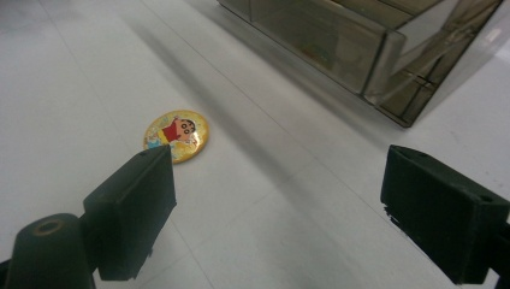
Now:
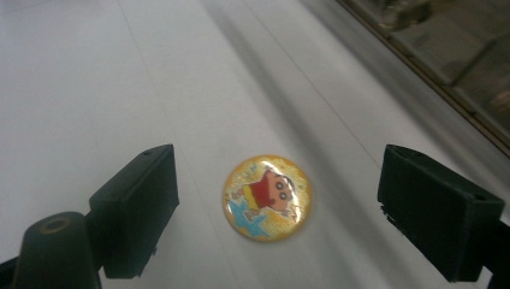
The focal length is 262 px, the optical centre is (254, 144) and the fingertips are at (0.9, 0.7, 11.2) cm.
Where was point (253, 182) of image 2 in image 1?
[165, 127]
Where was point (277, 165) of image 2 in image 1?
[182, 114]
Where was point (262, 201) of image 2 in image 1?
[172, 137]
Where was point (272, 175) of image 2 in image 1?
[179, 120]
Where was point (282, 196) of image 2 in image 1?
[185, 132]
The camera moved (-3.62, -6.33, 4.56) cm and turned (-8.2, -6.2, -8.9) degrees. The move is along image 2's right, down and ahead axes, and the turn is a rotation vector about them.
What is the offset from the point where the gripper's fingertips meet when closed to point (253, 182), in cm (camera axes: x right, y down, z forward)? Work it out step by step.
In image 1: (165, 127)
Lens distortion: small
With the camera's turn undone = (165, 127) rotated by (8.2, 6.2, 8.9) degrees = (200, 78)
Parallax in y = 78 − 182 = -104 px
Pixels from centre = 78 − 144 = -66 px
Depth = (focal length × move down − pixels from centre × move ahead) ÷ parallax = (262 × (-6.33) − (-66) × 4.56) ÷ (-104) = (-1658.46 − (-300.96)) ÷ (-104) = -1357.5 ÷ (-104) = 13.1 cm
Right of the camera = (x − centre x) × depth ÷ focal length = (253 − 254) × 13.1 ÷ 262 = 0.0 cm
Down from the camera = (y − centre y) × depth ÷ focal length = (182 − 144) × 13.1 ÷ 262 = 1.9 cm
Offset = (right, down, depth) − fingertips = (0.0, 1.9, 13.1) − (0.9, 0.7, 11.2) = (-0.9, 1.2, 1.9) cm
Would the fingertips close on that exact spot? maybe
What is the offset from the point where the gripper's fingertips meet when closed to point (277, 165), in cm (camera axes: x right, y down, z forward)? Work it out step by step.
In image 1: (182, 114)
Lens distortion: small
With the camera's turn undone = (182, 114) rotated by (8.2, 6.2, 8.9) degrees = (218, 68)
Parallax in y = 68 − 165 = -97 px
Pixels from centre = 68 − 144 = -76 px
Depth = (focal length × move down − pixels from centre × move ahead) ÷ parallax = (262 × (-6.33) − (-76) × 4.56) ÷ (-97) = (-1658.46 − (-346.56)) ÷ (-97) = -1311.9 ÷ (-97) = 13.5 cm
Right of the camera = (x − centre x) × depth ÷ focal length = (277 − 254) × 13.5 ÷ 262 = 1.2 cm
Down from the camera = (y − centre y) × depth ÷ focal length = (165 − 144) × 13.5 ÷ 262 = 1.1 cm
Offset = (right, down, depth) − fingertips = (1.2, 1.1, 13.5) − (0.9, 0.7, 11.2) = (0.3, 0.4, 2.3) cm
Would the fingertips close on that exact spot? no
